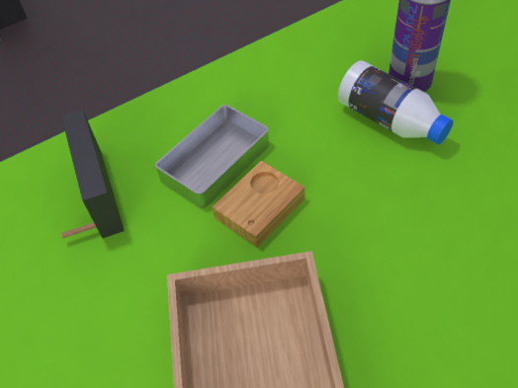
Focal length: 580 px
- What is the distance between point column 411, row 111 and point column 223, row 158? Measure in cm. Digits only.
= 21.0
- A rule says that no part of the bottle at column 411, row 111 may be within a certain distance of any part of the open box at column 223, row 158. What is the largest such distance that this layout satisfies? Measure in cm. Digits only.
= 9.3
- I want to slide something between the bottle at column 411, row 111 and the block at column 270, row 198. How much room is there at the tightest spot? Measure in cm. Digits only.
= 12.3
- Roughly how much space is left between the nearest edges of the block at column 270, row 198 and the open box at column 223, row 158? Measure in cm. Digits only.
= 1.6
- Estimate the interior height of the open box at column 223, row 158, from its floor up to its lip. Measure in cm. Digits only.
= 2.4
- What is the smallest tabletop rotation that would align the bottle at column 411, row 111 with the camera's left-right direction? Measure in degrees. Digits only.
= 43
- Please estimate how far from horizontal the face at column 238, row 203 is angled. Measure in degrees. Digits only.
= 0
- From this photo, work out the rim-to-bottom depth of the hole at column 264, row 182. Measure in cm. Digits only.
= 0.6
